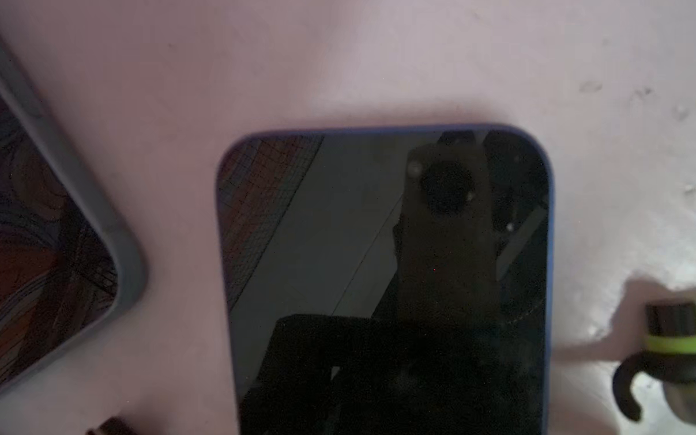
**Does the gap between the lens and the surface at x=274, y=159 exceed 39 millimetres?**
Yes.

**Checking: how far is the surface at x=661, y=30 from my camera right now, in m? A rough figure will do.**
0.07 metres.

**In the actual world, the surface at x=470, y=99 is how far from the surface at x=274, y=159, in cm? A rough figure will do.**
4 centimetres.

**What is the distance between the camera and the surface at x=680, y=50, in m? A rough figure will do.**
0.07 metres.

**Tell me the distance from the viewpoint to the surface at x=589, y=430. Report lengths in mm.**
82 millimetres.

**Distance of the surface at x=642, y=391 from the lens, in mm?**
78 millimetres.

